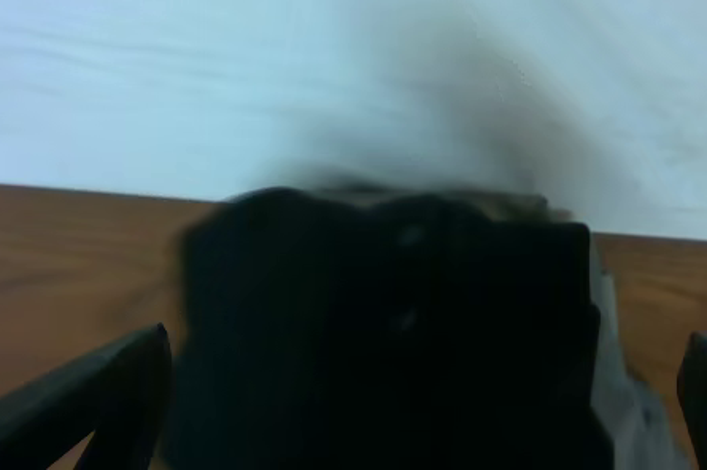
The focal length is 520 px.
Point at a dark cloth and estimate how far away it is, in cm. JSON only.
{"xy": [393, 319], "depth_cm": 23.8}
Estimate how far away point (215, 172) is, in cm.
36.2
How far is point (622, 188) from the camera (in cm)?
39.1
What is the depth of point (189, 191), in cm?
38.4
